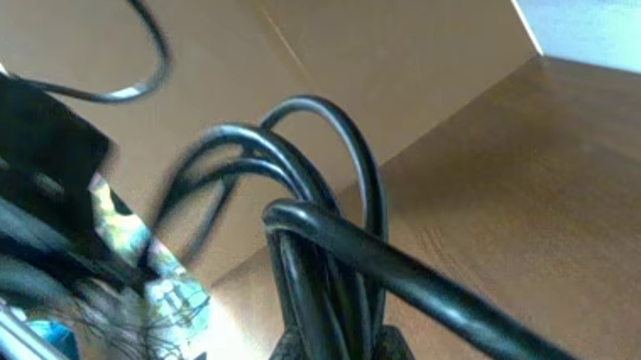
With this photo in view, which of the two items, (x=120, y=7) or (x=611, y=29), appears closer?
(x=611, y=29)

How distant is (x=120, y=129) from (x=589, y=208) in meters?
0.749

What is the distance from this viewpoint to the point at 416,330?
2.143 ft

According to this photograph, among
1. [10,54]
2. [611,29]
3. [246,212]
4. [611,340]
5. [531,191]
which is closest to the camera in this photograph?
[611,340]

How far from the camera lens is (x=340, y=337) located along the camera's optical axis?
0.280 feet

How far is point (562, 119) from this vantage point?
83.3cm

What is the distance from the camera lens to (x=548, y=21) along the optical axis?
95.6 centimetres

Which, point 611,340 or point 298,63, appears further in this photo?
point 298,63

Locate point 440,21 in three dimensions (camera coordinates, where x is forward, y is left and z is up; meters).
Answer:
(1.004, -0.226, 0.299)

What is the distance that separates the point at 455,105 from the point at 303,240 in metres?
1.016

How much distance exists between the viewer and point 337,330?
86 millimetres

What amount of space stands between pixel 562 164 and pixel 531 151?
78mm

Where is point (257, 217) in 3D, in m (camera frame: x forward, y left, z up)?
(1.075, 0.118, -0.070)

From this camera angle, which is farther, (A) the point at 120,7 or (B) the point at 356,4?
(B) the point at 356,4

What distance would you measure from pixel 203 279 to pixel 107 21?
1.663 feet

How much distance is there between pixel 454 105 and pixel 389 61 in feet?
0.529

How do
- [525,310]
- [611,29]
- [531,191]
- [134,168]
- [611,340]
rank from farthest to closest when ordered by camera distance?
[134,168]
[611,29]
[531,191]
[525,310]
[611,340]

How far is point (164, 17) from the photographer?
3.005 ft

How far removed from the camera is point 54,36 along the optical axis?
0.896m

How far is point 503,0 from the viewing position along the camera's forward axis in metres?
1.016

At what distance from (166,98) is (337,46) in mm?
313

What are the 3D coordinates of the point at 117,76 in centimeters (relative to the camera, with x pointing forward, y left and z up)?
(93.4, 33.8, 17.4)

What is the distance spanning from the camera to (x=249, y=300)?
0.966 meters
